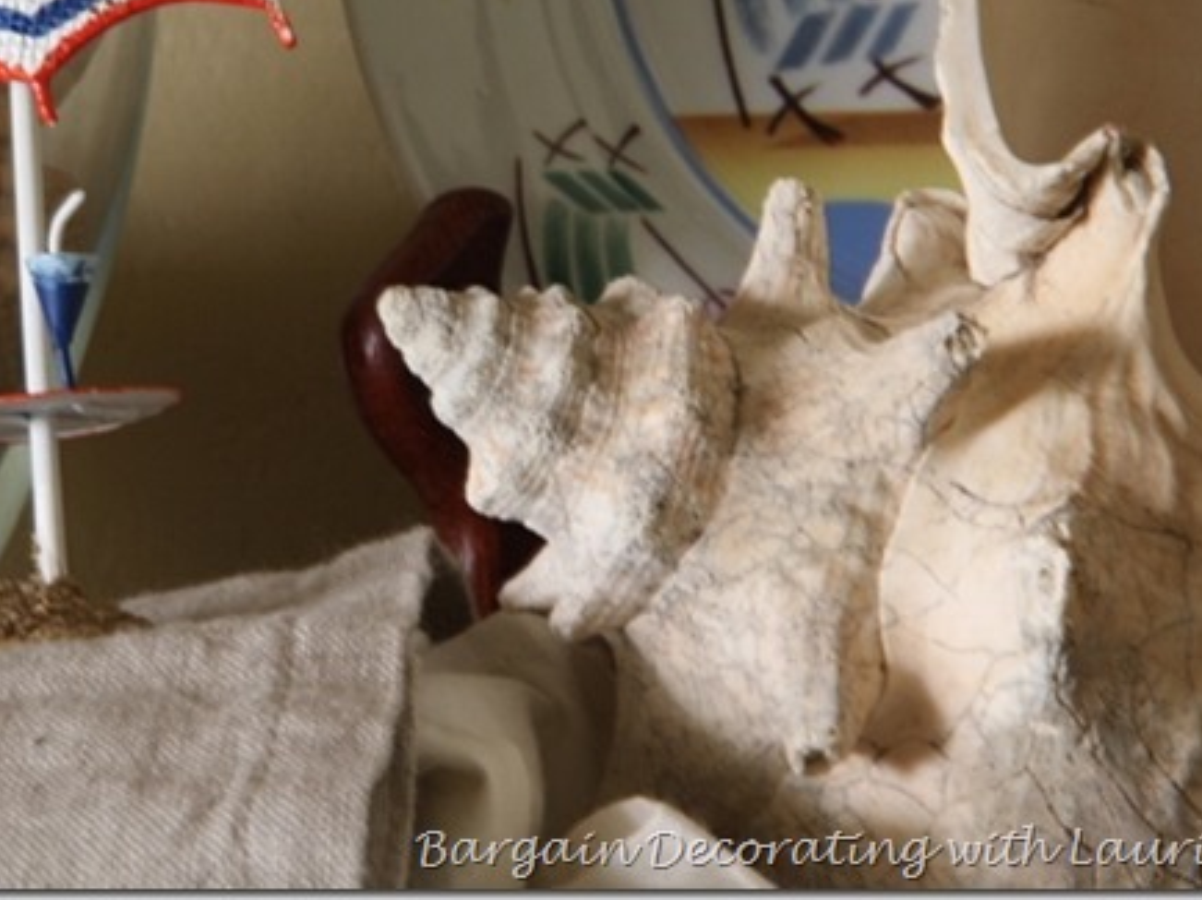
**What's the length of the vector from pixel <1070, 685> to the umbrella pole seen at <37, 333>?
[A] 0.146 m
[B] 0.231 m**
[A]

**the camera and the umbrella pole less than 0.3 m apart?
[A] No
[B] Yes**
[A]

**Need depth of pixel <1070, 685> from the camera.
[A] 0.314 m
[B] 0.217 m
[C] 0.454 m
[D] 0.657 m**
[C]

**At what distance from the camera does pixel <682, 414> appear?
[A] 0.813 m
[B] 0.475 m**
[B]

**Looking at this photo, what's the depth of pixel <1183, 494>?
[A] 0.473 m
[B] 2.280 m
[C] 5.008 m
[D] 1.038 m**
[A]

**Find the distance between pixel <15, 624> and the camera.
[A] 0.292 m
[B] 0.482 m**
[B]

